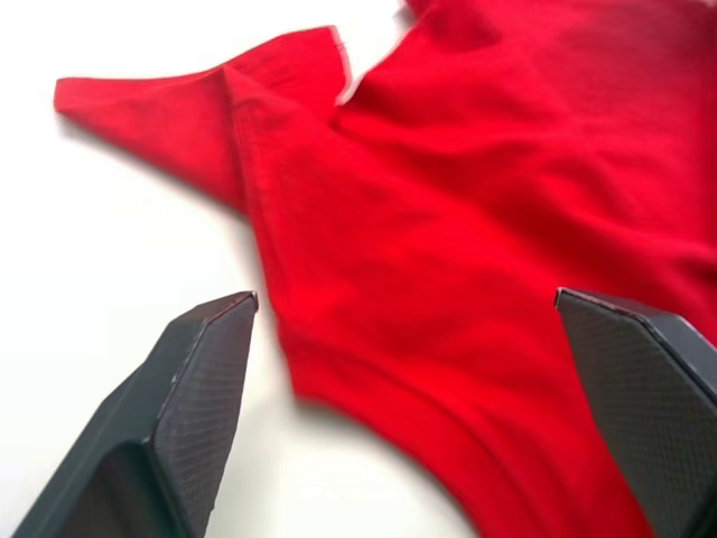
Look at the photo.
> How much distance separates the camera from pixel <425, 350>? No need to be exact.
About 13 cm.
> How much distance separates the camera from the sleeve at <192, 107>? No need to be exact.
About 16 cm.
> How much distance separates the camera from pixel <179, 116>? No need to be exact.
About 16 cm.
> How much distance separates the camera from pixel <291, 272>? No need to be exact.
About 13 cm.
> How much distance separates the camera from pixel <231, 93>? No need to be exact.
About 16 cm.
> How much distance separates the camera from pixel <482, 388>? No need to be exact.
About 13 cm.
